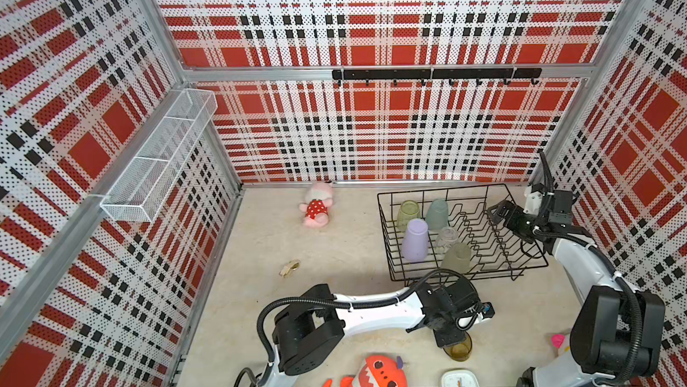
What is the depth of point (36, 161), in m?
0.54
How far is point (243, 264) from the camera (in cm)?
104.4
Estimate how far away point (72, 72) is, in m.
0.60
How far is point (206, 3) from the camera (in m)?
0.79
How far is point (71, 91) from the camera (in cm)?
59.6
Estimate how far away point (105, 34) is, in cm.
67.6
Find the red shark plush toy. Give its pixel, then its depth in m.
(382, 380), 0.711 m
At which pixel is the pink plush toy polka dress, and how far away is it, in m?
(318, 196), 1.107 m
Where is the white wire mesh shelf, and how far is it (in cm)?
(157, 165), 75.5 cm
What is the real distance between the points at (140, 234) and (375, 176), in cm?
80.1
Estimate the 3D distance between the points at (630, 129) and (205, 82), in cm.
119.8
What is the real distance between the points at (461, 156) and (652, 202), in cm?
59.6
